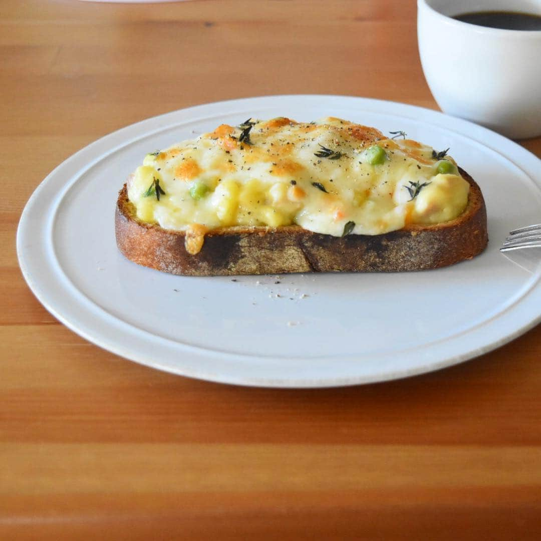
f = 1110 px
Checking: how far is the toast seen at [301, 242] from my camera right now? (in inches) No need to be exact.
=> 18 in.
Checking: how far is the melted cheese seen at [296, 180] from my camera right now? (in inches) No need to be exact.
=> 18 in.
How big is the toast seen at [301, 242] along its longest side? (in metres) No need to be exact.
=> 0.15 m.
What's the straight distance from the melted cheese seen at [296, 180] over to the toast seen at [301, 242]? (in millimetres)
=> 26 mm.
